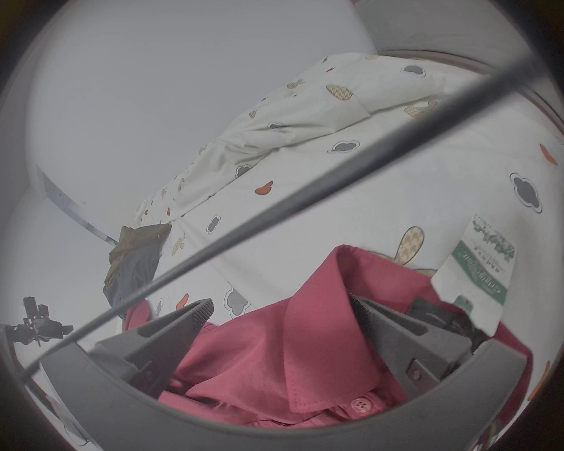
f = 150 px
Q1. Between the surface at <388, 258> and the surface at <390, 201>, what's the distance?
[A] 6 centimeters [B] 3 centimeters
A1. A

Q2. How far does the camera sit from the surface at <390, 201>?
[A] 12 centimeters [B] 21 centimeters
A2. A

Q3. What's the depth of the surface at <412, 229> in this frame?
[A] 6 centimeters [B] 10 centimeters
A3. B

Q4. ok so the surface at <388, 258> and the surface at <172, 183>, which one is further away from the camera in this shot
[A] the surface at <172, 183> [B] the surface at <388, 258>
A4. A

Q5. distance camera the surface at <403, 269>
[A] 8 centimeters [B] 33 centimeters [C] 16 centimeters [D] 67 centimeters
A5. A

